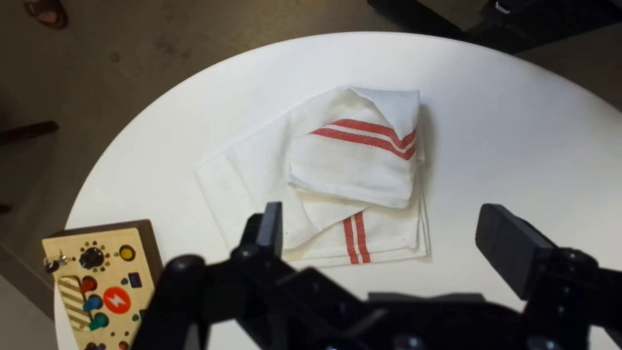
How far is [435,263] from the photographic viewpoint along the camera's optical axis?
1.386ft

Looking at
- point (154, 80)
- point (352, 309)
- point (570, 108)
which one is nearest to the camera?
point (352, 309)

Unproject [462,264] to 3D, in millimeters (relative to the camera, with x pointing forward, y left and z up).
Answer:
(417, -177, -104)

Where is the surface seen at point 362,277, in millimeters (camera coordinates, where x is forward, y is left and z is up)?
(443, -65, -127)

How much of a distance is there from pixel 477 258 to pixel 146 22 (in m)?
1.359

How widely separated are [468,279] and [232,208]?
0.297 m

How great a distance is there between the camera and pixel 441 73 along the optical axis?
384mm

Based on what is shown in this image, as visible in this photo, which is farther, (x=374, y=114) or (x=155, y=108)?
(x=155, y=108)

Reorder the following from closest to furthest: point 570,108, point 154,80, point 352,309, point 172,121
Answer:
point 352,309 → point 570,108 → point 172,121 → point 154,80

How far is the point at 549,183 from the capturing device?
0.383m

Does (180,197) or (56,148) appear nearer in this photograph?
(180,197)

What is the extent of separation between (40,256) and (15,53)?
0.849m

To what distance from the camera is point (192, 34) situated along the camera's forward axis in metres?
1.277

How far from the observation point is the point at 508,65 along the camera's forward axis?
0.369m

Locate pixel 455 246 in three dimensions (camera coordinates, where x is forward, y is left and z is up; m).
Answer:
(0.414, -0.168, -0.082)

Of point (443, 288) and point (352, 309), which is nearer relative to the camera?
point (352, 309)

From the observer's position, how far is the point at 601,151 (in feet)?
1.207

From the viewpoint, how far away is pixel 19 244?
5.153ft

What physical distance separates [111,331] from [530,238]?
0.556 meters

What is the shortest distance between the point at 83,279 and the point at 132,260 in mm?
82

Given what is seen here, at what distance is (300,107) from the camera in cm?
42.2

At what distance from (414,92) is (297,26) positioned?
942 millimetres

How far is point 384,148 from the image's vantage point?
37.2 cm
